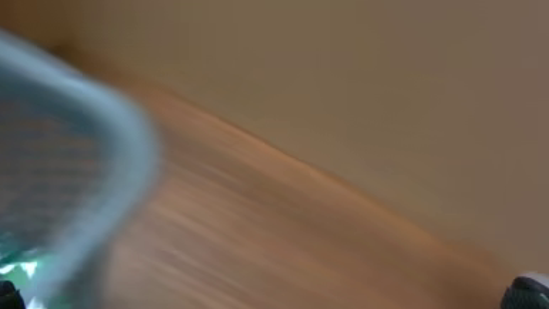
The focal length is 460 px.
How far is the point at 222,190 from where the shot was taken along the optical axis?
0.659 m

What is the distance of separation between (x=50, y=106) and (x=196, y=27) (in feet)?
1.104

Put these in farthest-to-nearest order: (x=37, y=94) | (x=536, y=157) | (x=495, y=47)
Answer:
(x=536, y=157), (x=495, y=47), (x=37, y=94)

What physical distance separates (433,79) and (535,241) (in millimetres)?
278

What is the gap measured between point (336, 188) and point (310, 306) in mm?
199

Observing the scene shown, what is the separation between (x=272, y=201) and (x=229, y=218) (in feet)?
0.229

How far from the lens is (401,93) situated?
0.570 meters

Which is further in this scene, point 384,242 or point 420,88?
point 384,242

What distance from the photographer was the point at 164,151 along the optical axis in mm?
682

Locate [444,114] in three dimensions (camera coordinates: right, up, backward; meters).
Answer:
(0.206, 0.049, -0.563)

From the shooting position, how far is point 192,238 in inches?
23.49

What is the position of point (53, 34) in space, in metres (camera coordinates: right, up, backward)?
(-0.377, 0.204, -0.771)

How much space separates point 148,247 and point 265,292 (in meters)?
0.155

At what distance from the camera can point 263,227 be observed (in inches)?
24.90

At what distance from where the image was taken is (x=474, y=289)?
2.086 ft

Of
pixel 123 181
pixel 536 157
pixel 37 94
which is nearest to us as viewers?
pixel 123 181

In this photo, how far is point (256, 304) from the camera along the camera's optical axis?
21.90 inches

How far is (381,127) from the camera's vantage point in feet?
2.025

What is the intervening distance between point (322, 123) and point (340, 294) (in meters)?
0.231

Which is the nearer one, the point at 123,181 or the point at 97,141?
the point at 123,181

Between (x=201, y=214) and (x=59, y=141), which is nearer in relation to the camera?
(x=59, y=141)

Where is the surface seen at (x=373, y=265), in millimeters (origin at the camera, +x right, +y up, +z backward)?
(133, -149, -628)

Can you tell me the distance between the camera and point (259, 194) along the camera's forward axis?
66.9cm
